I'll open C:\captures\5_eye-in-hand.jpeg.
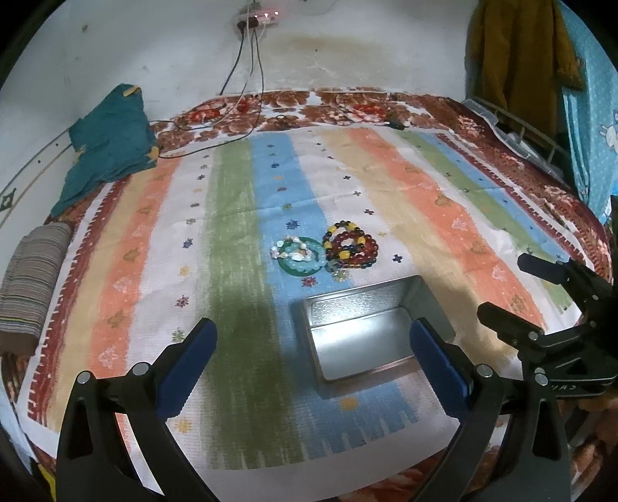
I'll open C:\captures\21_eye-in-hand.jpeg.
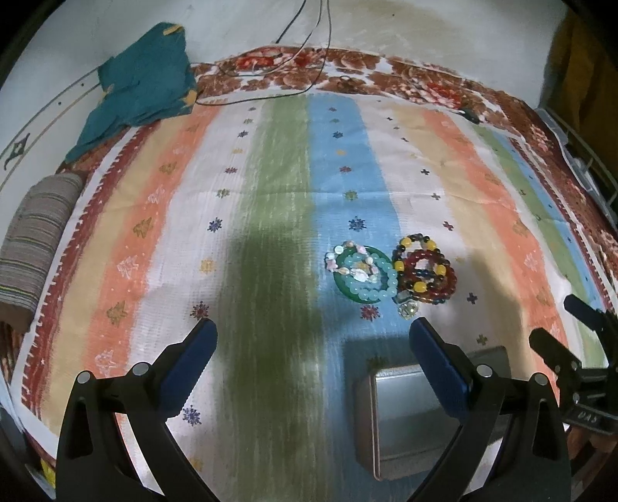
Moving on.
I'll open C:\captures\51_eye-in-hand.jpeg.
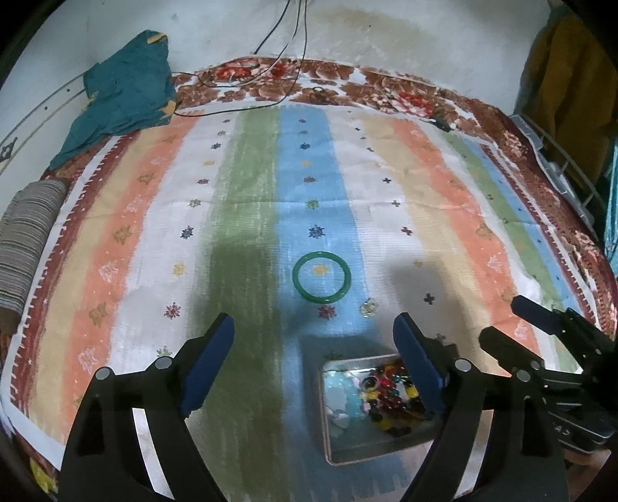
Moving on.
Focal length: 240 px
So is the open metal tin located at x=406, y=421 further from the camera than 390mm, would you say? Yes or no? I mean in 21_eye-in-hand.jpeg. No.
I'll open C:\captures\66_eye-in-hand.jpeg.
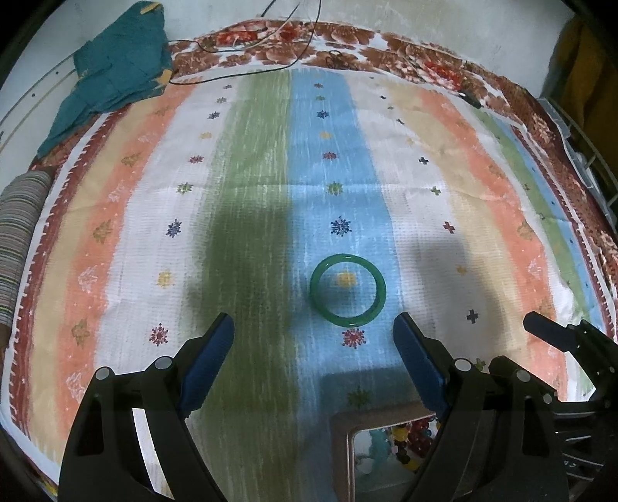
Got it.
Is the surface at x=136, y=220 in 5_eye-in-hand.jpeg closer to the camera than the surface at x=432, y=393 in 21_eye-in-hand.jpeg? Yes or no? No.
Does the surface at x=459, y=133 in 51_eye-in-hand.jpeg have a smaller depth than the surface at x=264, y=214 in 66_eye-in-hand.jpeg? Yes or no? No.
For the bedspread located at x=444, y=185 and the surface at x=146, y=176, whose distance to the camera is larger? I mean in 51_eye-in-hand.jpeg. bedspread located at x=444, y=185
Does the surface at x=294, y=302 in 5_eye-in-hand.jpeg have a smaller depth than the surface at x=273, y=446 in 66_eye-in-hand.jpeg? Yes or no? No.
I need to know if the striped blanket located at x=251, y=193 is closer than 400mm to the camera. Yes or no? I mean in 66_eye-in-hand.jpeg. Yes.
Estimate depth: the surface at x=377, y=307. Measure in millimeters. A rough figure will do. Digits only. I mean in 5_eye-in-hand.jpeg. 282
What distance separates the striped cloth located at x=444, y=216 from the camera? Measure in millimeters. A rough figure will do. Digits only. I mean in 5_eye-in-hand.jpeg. 432
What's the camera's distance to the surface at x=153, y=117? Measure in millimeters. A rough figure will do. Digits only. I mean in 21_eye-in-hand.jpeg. 475
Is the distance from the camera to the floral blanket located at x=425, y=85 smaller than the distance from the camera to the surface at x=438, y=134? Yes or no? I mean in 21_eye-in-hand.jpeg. No.
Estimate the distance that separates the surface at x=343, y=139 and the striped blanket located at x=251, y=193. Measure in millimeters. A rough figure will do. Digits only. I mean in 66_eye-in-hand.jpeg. 165
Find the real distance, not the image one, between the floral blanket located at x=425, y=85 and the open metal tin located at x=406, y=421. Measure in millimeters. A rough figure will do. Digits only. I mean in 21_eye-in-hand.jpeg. 924
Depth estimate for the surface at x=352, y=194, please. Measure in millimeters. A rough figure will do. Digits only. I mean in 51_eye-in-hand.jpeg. 385
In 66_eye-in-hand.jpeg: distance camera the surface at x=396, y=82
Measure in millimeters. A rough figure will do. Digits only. 463
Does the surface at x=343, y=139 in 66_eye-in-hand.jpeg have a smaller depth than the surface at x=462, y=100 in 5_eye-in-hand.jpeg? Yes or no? Yes.
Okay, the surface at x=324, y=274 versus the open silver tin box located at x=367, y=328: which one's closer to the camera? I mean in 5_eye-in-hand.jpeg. open silver tin box located at x=367, y=328
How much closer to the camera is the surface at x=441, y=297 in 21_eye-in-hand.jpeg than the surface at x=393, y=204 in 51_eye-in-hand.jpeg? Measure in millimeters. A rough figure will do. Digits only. 126
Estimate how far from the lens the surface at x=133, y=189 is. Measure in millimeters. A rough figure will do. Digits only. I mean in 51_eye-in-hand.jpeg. 345
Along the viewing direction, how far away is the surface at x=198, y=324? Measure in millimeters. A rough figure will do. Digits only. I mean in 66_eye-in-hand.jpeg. 193
